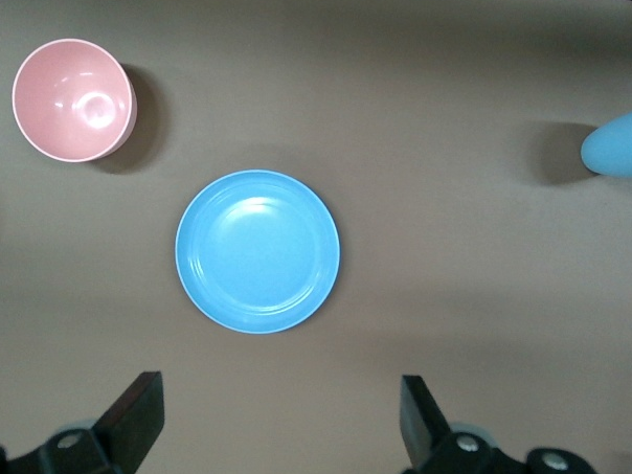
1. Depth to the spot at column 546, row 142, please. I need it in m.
0.499m
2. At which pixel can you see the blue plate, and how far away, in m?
column 258, row 251, 0.506m
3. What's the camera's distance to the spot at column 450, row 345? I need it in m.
0.519m
